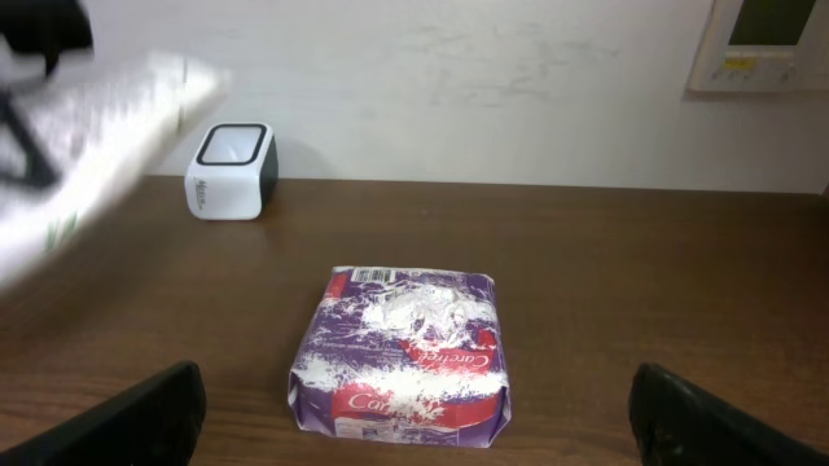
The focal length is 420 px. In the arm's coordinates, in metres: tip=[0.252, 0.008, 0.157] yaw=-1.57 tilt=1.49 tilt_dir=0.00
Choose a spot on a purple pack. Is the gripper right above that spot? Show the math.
Purple pack: at (398, 376)
Going straight down, the gripper lands: below the image
Error right in the image ≈ -0.008 m
Error up in the image ≈ 0.104 m
Image right, in the arm's axes = (cos(yaw), sin(yaw)) = (cos(-1.57), sin(-1.57)) = (0.001, -1.000)
Image up, in the arm's axes = (-sin(yaw), cos(yaw)) = (1.000, 0.001)
Move = error right · image right + error up · image up = -0.008 · (0.001, -1.000) + 0.104 · (1.000, 0.001) = (0.104, 0.008) m
Target = tip + move = (0.252, 0.008) + (0.104, 0.008) = (0.356, 0.016) m
Length of the move = √(0.104² + 0.008²) = 0.104 m
Lined up (within 0.02 m)? 0.104 ≥ 0.02, so no
